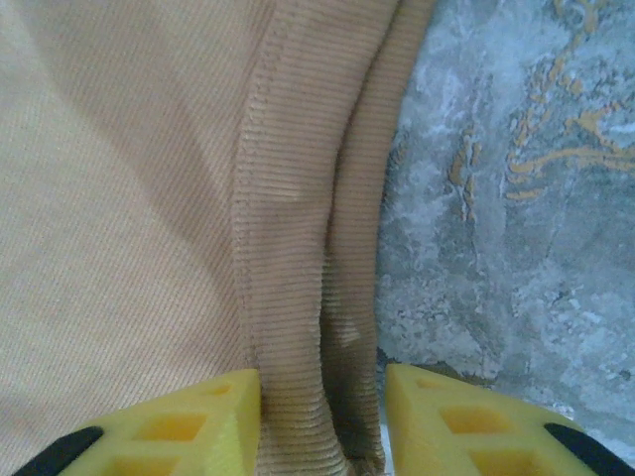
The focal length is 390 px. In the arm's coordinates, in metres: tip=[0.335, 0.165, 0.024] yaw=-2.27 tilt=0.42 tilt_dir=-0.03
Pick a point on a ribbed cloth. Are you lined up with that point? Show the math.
Ribbed cloth: pixel (194, 144)
Where the gripper would land: (323, 385)
Error right in the image ≈ -0.037 m
Error up in the image ≈ 0.059 m
Image right, in the arm's axes = (cos(yaw), sin(yaw)) = (cos(-2.27), sin(-2.27)) = (-0.644, -0.765)
Image up, in the arm's axes = (-sin(yaw), cos(yaw)) = (0.765, -0.644)
Move = error right × image right + error up × image up = -0.037 × (-0.644, -0.765) + 0.059 × (0.765, -0.644) = (0.069, -0.010) m
Target = tip + move = (0.335, 0.165) + (0.069, -0.010) = (0.404, 0.155) m
Length of the move = √(0.069² + (-0.010)²) = 0.070 m
Lined up (within 0.02 m)? 0.070 ≥ 0.02, so no
